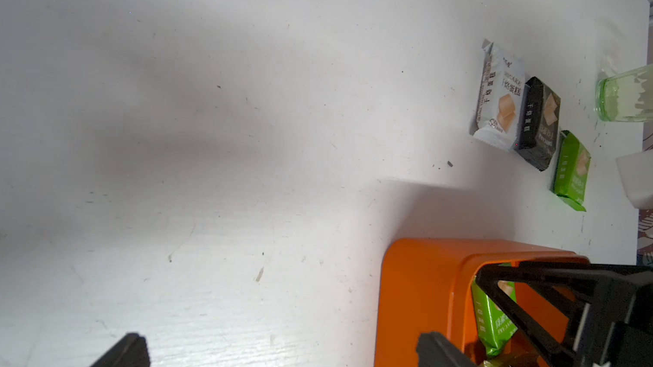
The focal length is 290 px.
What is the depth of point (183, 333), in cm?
15.0
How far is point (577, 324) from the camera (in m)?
0.162
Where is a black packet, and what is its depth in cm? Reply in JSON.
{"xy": [535, 146], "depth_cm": 28.9}
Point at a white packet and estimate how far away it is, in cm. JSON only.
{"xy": [503, 74], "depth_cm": 26.3}
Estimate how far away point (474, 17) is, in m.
0.264
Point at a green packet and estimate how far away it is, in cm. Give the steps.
Location: (573, 162)
Edges: (568, 204), (575, 136)
Size in the image = √((575 − 568)² + (204 − 136)²) = 68 px
Actual size ≈ 7.5 cm
Distance from the camera = focal length × actual size / size in the image = 290 × 7.5 / 68 = 32.0 cm
